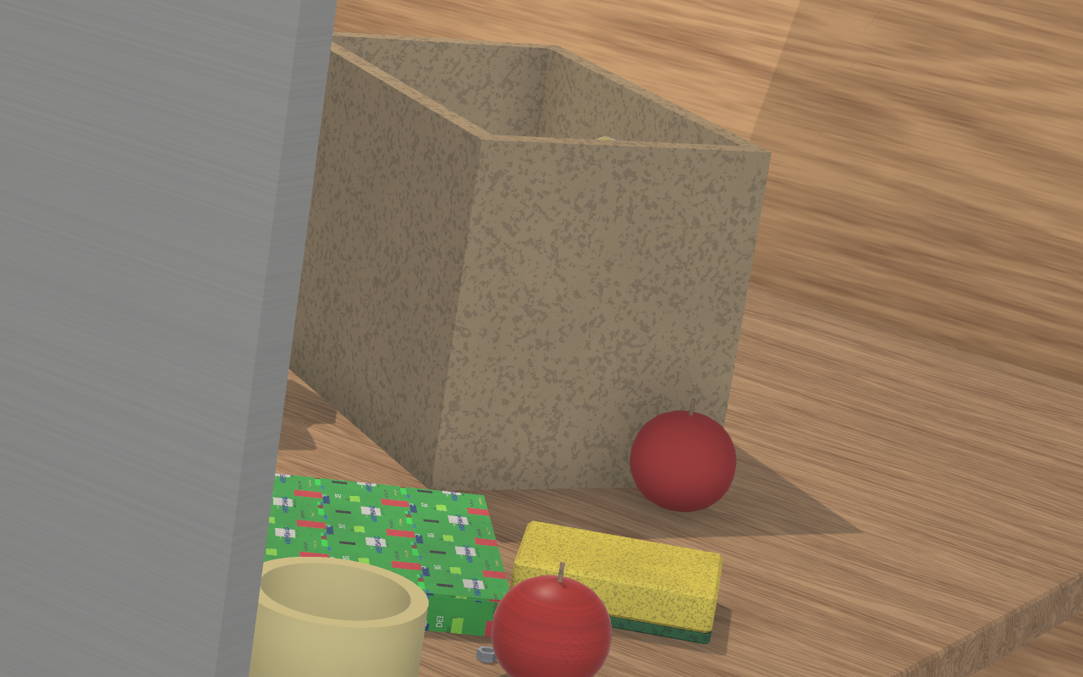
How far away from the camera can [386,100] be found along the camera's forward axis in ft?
6.062

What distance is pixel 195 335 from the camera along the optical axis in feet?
3.323

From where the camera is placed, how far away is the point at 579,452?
5.985 feet

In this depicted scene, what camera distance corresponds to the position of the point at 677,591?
160.0 cm

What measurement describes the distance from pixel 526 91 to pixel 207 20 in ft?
3.526

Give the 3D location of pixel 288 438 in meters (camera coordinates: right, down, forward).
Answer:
(-0.158, 0.063, 1.841)

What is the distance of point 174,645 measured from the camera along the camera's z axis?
3.411ft

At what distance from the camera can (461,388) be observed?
1.773 metres

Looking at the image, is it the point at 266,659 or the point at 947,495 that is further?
the point at 947,495

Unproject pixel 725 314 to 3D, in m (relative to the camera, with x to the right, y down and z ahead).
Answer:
(0.115, -0.015, 1.841)

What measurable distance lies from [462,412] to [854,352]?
55.1 centimetres

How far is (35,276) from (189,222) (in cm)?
7.5

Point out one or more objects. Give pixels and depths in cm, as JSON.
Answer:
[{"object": "sponge", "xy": [629, 578], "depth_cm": 160.5}]

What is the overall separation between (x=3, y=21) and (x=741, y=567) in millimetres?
801

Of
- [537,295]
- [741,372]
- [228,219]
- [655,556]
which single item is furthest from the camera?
[741,372]

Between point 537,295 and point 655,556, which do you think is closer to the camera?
point 655,556

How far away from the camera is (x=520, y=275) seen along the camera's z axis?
1.766m

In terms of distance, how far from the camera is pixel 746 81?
7.799ft
